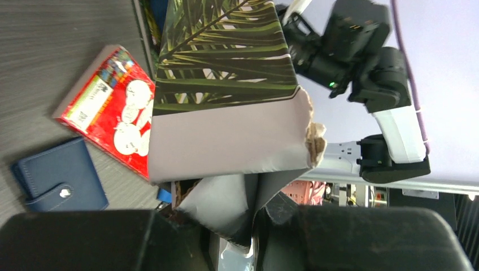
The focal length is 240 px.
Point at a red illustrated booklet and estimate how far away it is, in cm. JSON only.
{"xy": [104, 104], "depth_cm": 32.6}
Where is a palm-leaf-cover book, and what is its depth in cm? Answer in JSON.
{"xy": [226, 101], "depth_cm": 7.7}
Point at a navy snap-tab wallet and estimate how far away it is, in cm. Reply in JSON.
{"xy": [59, 180], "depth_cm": 27.6}
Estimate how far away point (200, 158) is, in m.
0.071
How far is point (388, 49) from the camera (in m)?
0.335
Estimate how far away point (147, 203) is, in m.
0.082
